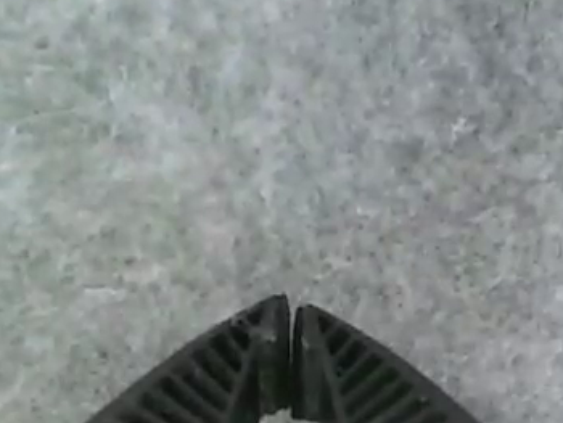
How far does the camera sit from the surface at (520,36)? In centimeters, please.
13.3cm
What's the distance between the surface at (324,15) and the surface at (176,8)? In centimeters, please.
2.5cm
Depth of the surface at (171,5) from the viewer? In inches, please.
4.9in
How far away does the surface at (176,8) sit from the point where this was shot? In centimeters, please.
12.4cm
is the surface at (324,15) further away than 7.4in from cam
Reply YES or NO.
NO
